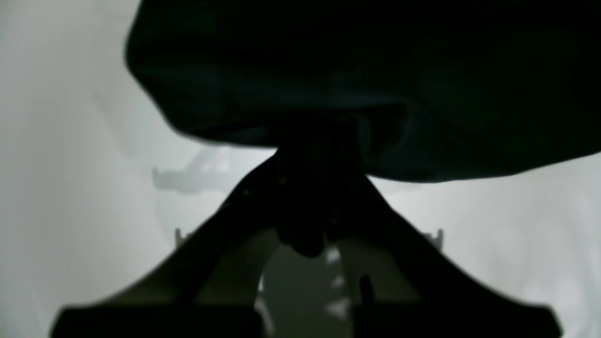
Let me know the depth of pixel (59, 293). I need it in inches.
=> Maybe 7.1 inches.
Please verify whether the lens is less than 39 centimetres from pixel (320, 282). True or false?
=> true
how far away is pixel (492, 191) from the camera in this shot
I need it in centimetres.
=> Around 15.8 centimetres.
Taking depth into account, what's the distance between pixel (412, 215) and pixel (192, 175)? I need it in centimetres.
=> My estimate is 14.2 centimetres.
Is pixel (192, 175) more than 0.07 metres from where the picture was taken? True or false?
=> true
